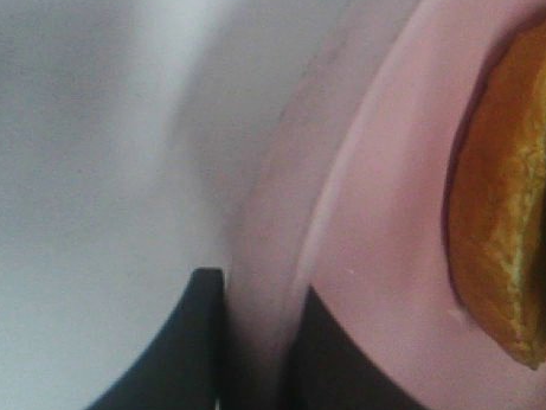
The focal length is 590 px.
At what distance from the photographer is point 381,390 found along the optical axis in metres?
0.08

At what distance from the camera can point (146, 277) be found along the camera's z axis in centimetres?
17.7

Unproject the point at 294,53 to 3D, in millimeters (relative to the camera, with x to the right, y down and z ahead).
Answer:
(7, -50, 194)

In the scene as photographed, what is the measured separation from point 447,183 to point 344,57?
0.265 ft

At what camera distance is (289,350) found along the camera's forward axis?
0.296 ft

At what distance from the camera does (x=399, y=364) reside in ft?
0.54

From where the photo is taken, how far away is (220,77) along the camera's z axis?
178 mm

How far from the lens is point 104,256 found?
6.56 inches

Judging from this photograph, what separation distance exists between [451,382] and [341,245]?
0.222 feet

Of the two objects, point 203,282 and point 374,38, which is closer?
point 374,38

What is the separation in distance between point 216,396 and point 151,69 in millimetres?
100

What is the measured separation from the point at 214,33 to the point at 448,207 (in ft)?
0.28

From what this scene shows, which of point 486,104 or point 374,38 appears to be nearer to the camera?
point 374,38

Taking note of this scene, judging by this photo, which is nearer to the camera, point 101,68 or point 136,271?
point 101,68

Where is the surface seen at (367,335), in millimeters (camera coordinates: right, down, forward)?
(23, 32, 152)

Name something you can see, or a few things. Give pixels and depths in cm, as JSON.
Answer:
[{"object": "burger", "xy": [526, 192], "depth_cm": 14.6}]

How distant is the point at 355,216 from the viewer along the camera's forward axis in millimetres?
140

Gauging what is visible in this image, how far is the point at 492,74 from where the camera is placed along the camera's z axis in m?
0.16
